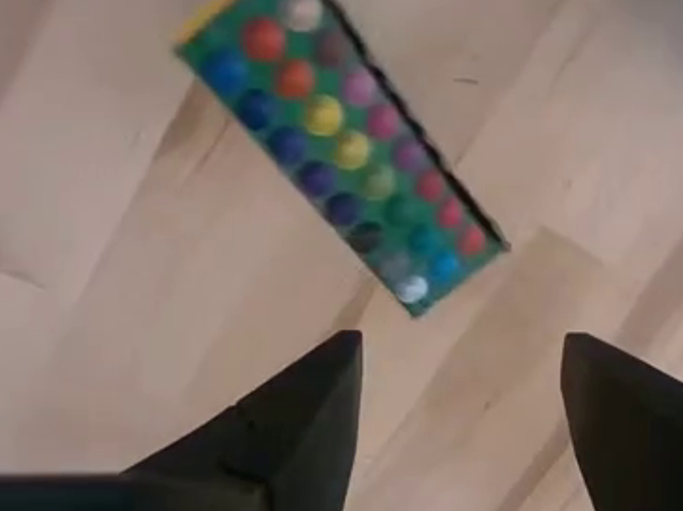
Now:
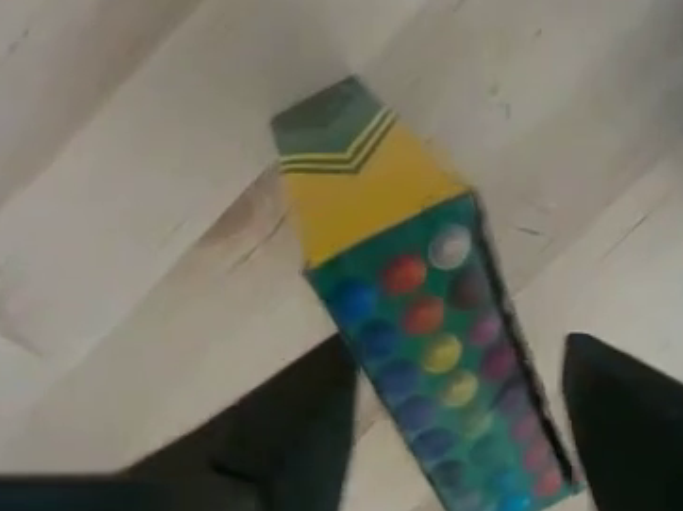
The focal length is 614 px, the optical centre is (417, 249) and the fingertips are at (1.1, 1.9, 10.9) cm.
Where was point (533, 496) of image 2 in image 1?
[460, 256]
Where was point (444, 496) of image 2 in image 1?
[371, 262]
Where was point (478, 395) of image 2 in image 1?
[373, 155]
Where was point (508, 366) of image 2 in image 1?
[396, 126]
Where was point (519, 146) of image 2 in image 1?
out of view
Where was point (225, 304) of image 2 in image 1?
[199, 206]
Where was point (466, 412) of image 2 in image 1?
[367, 174]
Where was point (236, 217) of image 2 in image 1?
[187, 122]
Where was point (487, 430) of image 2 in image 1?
[393, 190]
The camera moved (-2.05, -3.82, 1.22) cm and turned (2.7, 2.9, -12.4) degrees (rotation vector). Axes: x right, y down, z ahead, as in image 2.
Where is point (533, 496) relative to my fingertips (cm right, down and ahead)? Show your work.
Same point in image 1: (460, 256)
Lens distortion: small
Corrected for the turn = (460, 256) rotated by (-2.7, -2.9, 12.4) degrees = (424, 290)
Disparity in y = 290 - 496 = -206 px
Pixels from centre = 290 - 249 = 41 px
Depth = (focal length · move down - pixels from centre · move ahead) / disparity = (614 · (-3.82) - 41 · 1.22) / (-206) = (-2345.48 - 50.02) / (-206) = -2395.5 / (-206) = 11.6 cm
Right of the camera = (x - centre x) · depth / focal length = (533 - 417) · 11.6 / 614 = 2.2 cm
Down from the camera = (y - centre y) · depth / focal length = (496 - 249) · 11.6 / 614 = 4.7 cm
Offset = (right, down, depth) - fingertips = (2.2, 4.7, 11.6) - (1.1, 1.9, 10.9) = (1.1, 2.8, 0.7) cm
Would the fingertips close on that exact spot? no
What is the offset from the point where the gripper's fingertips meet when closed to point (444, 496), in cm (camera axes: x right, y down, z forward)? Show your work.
Same point in image 1: (371, 262)
Lens distortion: small
Corrected for the turn = (371, 262) rotated by (-2.7, -2.9, 12.4) degrees = (335, 277)
Disparity in y = 277 - 496 = -219 px
Pixels from centre = 277 - 249 = 28 px
Depth = (focal length · move down - pixels from centre · move ahead) / disparity = (614 · (-3.82) - 28 · 1.22) / (-219) = (-2345.48 - 34.16) / (-219) = -2379.64 / (-219) = 10.9 cm
Right of the camera = (x - centre x) · depth / focal length = (444 - 417) · 10.9 / 614 = 0.5 cm
Down from the camera = (y - centre y) · depth / focal length = (496 - 249) · 10.9 / 614 = 4.4 cm
Offset = (right, down, depth) - fingertips = (0.5, 4.4, 10.9) - (1.1, 1.9, 10.9) = (-0.6, 2.5, 0.0) cm
Would the fingertips close on that exact spot? no
